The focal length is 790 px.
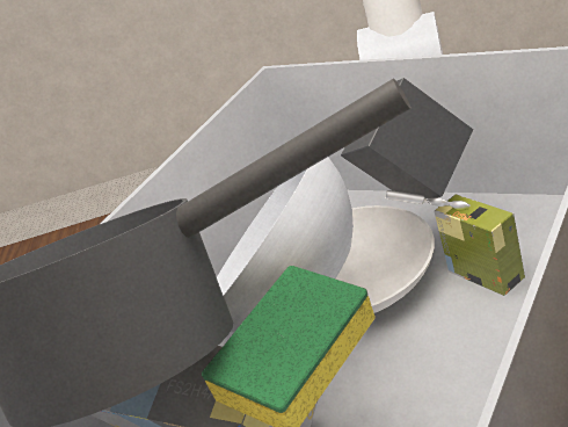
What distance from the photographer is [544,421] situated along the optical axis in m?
0.499

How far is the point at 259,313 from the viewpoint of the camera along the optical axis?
0.575 m

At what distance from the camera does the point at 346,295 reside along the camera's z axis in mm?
564

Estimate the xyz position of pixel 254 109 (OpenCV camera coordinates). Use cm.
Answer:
(-3.3, -11.6, 89.9)

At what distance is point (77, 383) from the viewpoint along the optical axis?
0.491 metres

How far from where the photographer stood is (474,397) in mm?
637

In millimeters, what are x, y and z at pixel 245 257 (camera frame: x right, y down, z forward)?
(-38, 43, 794)

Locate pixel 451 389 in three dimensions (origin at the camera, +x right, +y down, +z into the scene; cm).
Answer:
(13.9, 14.6, 65.2)

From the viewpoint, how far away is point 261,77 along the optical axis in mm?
908

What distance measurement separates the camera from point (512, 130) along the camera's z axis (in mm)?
807

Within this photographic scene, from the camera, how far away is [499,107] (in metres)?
0.799

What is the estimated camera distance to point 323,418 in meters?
0.671
